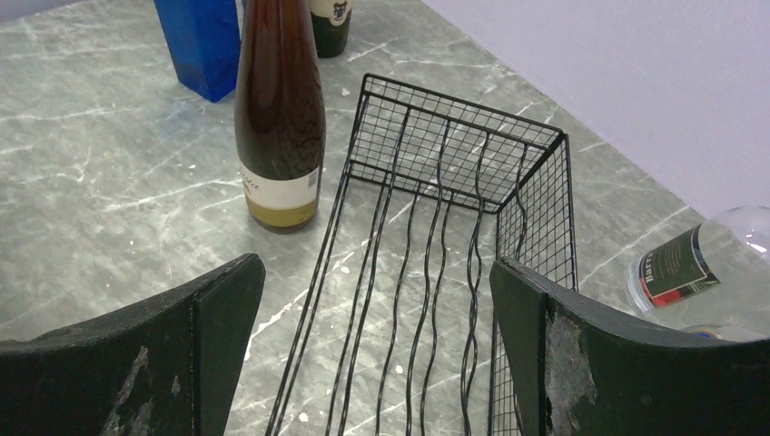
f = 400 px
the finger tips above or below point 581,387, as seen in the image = above
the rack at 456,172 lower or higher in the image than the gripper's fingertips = higher
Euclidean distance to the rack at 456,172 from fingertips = 38.2 cm
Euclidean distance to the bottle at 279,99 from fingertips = 17.2 cm
